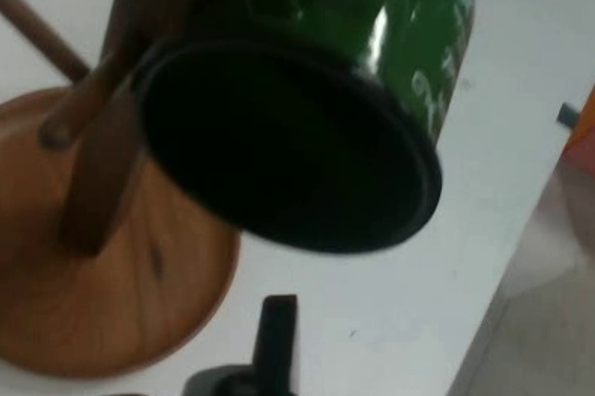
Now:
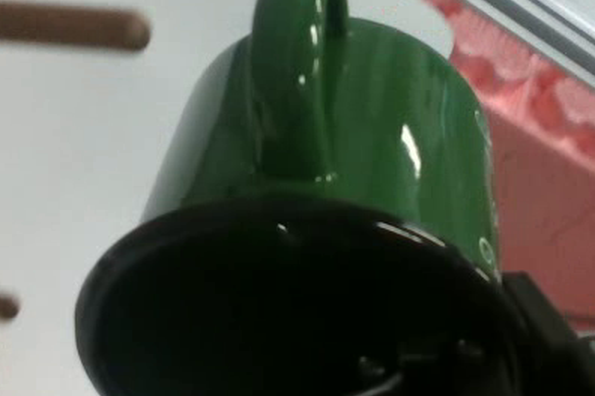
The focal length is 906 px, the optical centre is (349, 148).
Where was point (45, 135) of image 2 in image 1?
hidden
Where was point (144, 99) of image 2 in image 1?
hidden
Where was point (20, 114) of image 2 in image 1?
hidden
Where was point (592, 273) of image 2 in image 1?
out of view
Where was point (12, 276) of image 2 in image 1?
hidden
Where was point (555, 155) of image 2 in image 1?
out of view
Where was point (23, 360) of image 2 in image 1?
hidden
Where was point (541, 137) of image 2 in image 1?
out of view
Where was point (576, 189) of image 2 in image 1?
out of view
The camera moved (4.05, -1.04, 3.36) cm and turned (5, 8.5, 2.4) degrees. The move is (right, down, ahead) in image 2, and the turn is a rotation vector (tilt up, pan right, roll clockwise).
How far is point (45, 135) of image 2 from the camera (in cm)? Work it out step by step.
In image 1: hidden, so can't triangulate
Depth ≈ 49.6 cm
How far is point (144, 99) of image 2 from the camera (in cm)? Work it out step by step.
In image 1: hidden, so can't triangulate
Depth ≈ 53.8 cm
